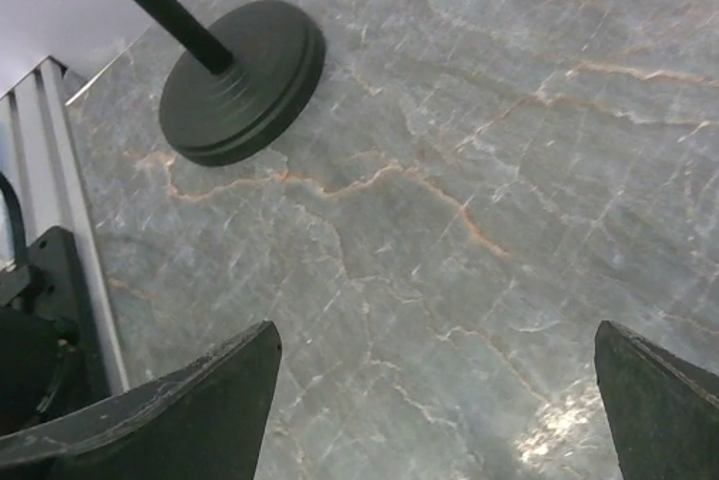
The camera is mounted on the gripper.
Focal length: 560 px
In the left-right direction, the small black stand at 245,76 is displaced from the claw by 10.9 cm to the left.
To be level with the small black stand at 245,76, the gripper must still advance 20.1 cm.
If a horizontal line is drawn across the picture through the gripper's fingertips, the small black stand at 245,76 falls above it.
